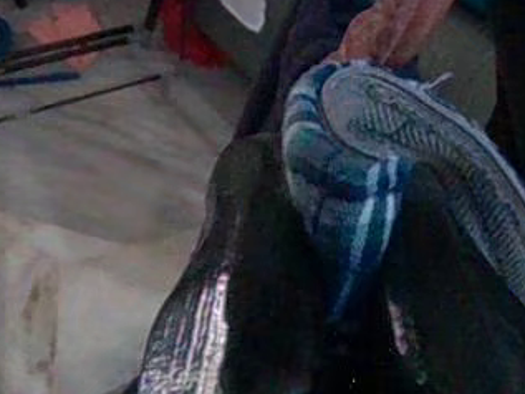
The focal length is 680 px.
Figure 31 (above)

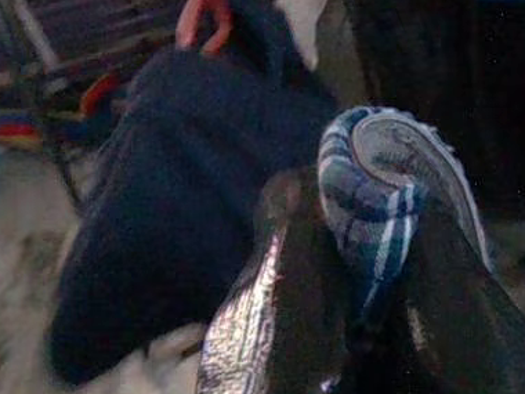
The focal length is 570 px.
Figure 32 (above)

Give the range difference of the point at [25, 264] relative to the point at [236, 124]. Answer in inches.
36.0 inches
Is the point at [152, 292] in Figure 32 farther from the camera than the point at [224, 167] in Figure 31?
Yes
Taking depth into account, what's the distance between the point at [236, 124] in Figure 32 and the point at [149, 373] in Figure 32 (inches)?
30.7 inches
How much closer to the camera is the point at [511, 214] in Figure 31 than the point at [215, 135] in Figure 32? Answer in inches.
7.7 inches
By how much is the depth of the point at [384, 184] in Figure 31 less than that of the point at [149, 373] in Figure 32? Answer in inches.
35.8 inches
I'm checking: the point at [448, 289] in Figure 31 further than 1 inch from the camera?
Yes
